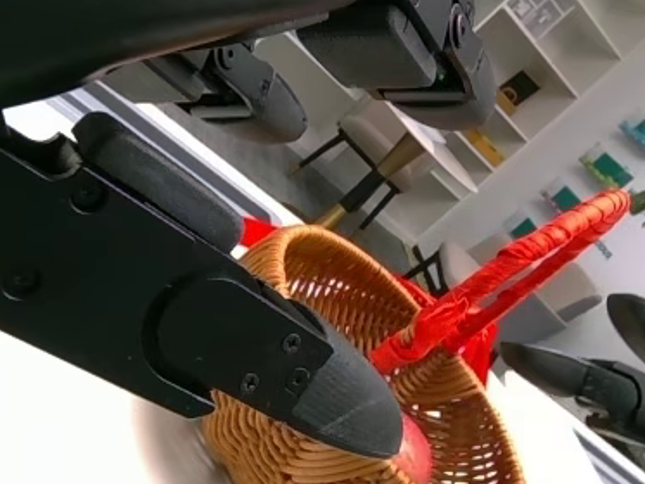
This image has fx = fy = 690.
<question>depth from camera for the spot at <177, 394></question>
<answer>0.10 m</answer>
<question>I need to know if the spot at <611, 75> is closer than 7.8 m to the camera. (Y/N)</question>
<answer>Y</answer>
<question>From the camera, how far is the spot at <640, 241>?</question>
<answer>3.30 m</answer>
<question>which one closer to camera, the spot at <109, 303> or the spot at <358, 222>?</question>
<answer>the spot at <109, 303></answer>
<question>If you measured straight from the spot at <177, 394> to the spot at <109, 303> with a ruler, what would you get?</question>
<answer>0.02 m</answer>
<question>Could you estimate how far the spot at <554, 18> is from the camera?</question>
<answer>4.08 m</answer>
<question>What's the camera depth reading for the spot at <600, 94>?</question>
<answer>3.96 m</answer>
